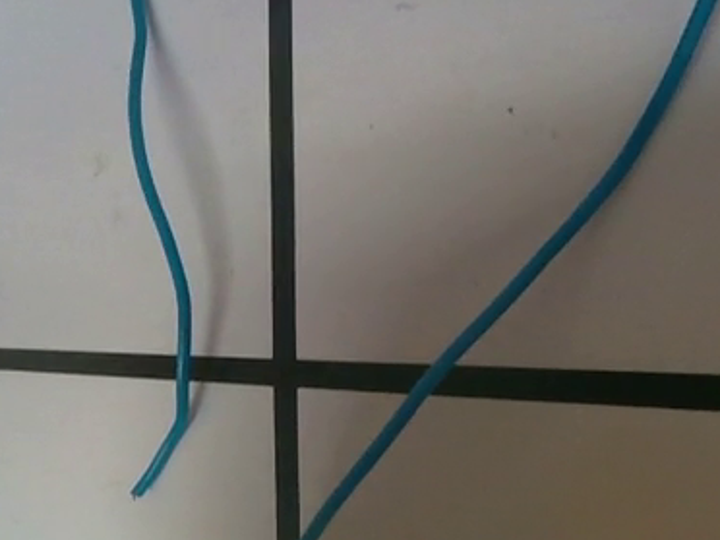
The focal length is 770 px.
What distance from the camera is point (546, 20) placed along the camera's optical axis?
3.49 inches

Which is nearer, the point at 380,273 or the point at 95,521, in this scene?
the point at 380,273

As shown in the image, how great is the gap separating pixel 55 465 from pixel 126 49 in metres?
0.068

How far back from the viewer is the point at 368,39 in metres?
0.099

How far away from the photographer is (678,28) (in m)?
0.082

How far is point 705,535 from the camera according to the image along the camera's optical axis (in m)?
0.080

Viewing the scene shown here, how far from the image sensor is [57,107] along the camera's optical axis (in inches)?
4.91

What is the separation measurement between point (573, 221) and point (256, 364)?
0.047 m

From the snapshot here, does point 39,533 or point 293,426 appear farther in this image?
point 39,533

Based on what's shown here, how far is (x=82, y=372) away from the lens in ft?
0.400

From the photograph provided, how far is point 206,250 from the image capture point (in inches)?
4.35

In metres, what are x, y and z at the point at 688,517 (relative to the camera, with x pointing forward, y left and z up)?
(0.081, -0.035, -0.027)

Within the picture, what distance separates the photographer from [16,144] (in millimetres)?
129

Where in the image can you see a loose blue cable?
[583, 210]

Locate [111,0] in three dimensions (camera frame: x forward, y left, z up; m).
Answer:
(0.119, 0.038, 0.041)

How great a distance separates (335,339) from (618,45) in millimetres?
49
